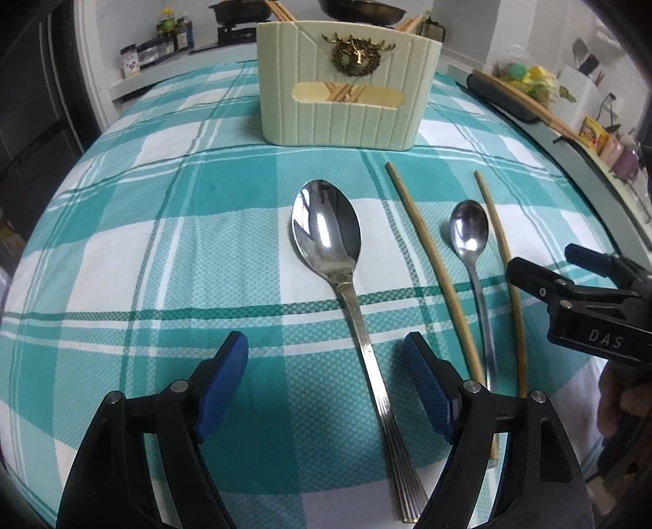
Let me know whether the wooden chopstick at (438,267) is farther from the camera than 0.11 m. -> Yes
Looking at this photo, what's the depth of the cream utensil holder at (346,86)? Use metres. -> 0.166
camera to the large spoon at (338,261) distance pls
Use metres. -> 0.138
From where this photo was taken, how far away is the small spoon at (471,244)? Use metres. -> 0.149
